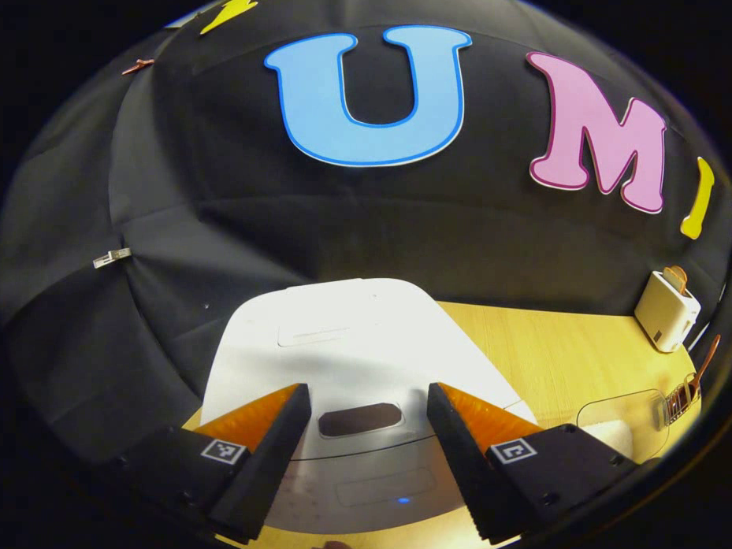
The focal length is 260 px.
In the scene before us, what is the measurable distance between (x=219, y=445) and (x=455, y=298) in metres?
0.526

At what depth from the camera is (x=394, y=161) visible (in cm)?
34.8

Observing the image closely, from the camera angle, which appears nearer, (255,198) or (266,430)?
(266,430)

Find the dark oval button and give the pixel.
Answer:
[361, 420]

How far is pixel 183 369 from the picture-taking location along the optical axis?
20.57 inches

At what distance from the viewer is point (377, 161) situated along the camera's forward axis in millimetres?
351

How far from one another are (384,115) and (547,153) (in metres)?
0.260

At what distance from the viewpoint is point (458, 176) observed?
34.4cm

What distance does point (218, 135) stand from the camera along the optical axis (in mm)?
364

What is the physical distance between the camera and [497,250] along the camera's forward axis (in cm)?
41.6

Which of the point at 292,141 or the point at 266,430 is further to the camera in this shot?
the point at 292,141

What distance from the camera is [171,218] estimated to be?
1.539 ft

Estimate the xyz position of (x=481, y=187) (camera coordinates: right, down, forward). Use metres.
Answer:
(0.182, -0.157, 0.347)

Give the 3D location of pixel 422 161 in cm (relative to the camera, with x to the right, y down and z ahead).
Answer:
(8.6, -19.7, 34.2)

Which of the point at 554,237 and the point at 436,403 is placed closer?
the point at 436,403

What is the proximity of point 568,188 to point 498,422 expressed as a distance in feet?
1.370

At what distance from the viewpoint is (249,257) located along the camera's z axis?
22.14 inches

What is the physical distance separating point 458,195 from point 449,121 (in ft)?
0.449
